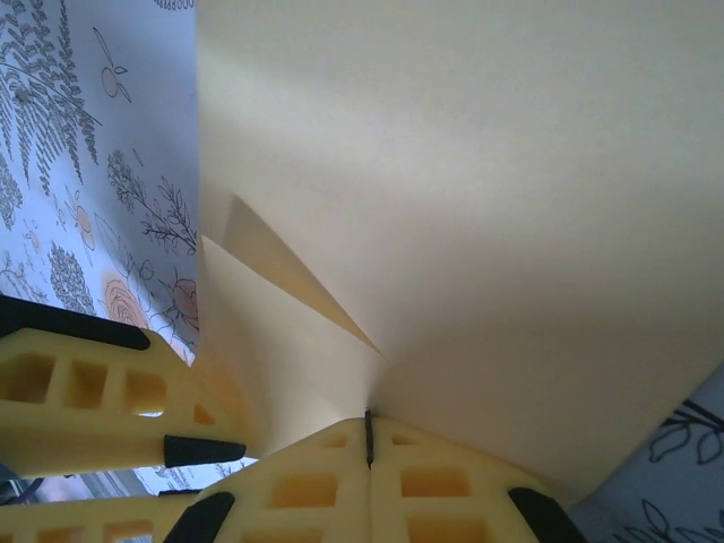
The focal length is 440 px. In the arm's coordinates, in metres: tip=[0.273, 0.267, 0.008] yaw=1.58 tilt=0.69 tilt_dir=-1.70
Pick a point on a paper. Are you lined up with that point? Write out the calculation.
Paper: at (491, 178)
Going straight down, the gripper lands at: (372, 437)
Error right in the image ≈ 0.023 m
Error up in the image ≈ 0.057 m
Image right, in the arm's axes = (cos(yaw), sin(yaw)) = (cos(1.58), sin(1.58)) = (-0.009, 1.000)
Image up, in the arm's axes = (-sin(yaw), cos(yaw)) = (-1.000, -0.009)
Move = error right × image right + error up × image up = 0.023 × (-0.009, 1.000) + 0.057 × (-1.000, -0.009) = (-0.057, 0.022) m
Target = tip + move = (0.273, 0.267) + (-0.057, 0.022) = (0.216, 0.289) m
Distance to move = √((-0.057)² + 0.022²) = 0.061 m
Lined up (within 0.02 m)? 0.061 ≥ 0.02, so no
